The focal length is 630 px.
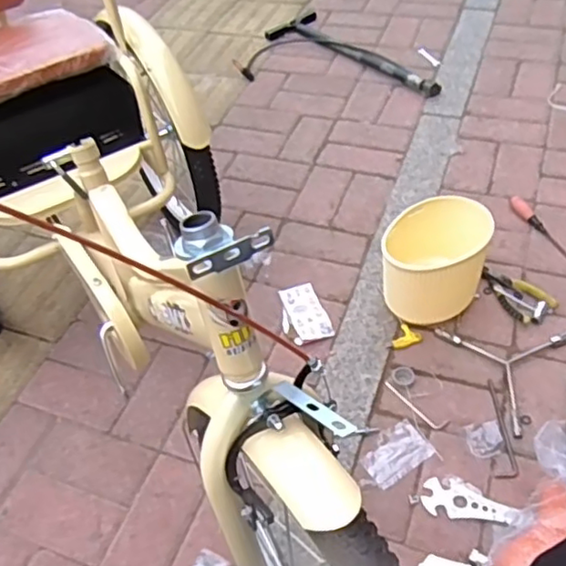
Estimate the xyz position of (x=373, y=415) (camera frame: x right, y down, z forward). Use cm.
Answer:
(14.7, 21.6, 104.3)

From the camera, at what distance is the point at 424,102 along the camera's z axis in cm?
159.5

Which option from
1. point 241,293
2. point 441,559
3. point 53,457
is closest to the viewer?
point 241,293

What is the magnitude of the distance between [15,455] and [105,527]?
0.691ft

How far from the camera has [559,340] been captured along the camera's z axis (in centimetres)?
111.2

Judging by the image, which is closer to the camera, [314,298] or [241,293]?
[241,293]

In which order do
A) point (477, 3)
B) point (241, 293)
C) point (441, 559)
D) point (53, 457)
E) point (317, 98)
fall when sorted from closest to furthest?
point (241, 293)
point (441, 559)
point (53, 457)
point (317, 98)
point (477, 3)

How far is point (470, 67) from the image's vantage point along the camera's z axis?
1.671 meters

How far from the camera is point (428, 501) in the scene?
37.20 inches

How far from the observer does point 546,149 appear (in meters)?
1.455

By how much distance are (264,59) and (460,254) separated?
90.6 centimetres

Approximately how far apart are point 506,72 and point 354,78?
1.258 ft

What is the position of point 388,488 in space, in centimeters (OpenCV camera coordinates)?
(15.8, 31.0, 96.0)

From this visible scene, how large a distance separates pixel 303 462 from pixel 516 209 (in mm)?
986

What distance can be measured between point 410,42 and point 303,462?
153.0 centimetres

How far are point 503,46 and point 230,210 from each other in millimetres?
919

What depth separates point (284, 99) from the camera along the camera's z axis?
1626mm

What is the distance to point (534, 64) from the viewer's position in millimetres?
1654

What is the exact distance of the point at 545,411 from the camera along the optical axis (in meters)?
1.036

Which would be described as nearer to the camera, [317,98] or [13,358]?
[13,358]

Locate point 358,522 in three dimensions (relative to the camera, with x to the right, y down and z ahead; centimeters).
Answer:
(5.8, 18.4, 49.0)

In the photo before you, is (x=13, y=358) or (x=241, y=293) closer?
(x=241, y=293)

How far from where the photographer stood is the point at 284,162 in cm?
146.8
